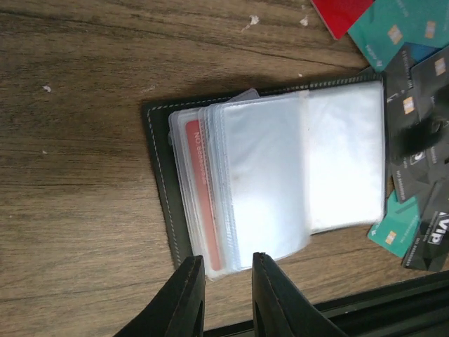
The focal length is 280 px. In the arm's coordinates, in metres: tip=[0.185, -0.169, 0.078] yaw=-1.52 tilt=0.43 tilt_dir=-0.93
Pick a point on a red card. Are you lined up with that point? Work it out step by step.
Red card: at (192, 126)
Where the gripper would land: (191, 216)
Error right in the image ≈ 0.000 m
Error up in the image ≈ 0.048 m
Image right, in the arm's axes = (cos(yaw), sin(yaw)) = (cos(-1.52), sin(-1.52)) = (0.051, -0.999)
Image up, in the arm's axes = (-sin(yaw), cos(yaw)) = (0.999, 0.051)
Move = error right × image right + error up × image up = 0.000 × (0.051, -0.999) + 0.048 × (0.999, 0.051) = (0.048, 0.002) m
Goal = tip + move = (0.185, -0.169) + (0.048, 0.002) = (0.233, -0.167) m
Length of the move = √(0.048² + 0.002²) = 0.048 m
Lined up (within 0.02 m)? 0.048 ≥ 0.02, so no
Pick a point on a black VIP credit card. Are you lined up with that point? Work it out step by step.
Black VIP credit card: at (428, 252)
Where the gripper would land: (191, 216)
Error right in the image ≈ 0.226 m
Error up in the image ≈ -0.075 m
Image right, in the arm's axes = (cos(yaw), sin(yaw)) = (cos(-1.52), sin(-1.52)) = (0.051, -0.999)
Image up, in the arm's axes = (-sin(yaw), cos(yaw)) = (0.999, 0.051)
Move = error right × image right + error up × image up = 0.226 × (0.051, -0.999) + (-0.075) × (0.999, 0.051) = (-0.063, -0.230) m
Goal = tip + move = (0.185, -0.169) + (-0.063, -0.230) = (0.122, -0.399) m
Length of the move = √((-0.063)² + (-0.230)²) = 0.238 m
Lined up (within 0.02 m)? 0.238 ≥ 0.02, so no
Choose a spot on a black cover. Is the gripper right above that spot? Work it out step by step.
Black cover: at (156, 111)
Where the gripper would land: (191, 216)
Error right in the image ≈ -0.013 m
Error up in the image ≈ 0.055 m
Image right, in the arm's axes = (cos(yaw), sin(yaw)) = (cos(-1.52), sin(-1.52)) = (0.051, -0.999)
Image up, in the arm's axes = (-sin(yaw), cos(yaw)) = (0.999, 0.051)
Move = error right × image right + error up × image up = -0.013 × (0.051, -0.999) + 0.055 × (0.999, 0.051) = (0.054, 0.016) m
Goal = tip + move = (0.185, -0.169) + (0.054, 0.016) = (0.239, -0.153) m
Length of the move = √(0.054² + 0.016²) = 0.056 m
Lined up (within 0.02 m)? 0.056 ≥ 0.02, so no
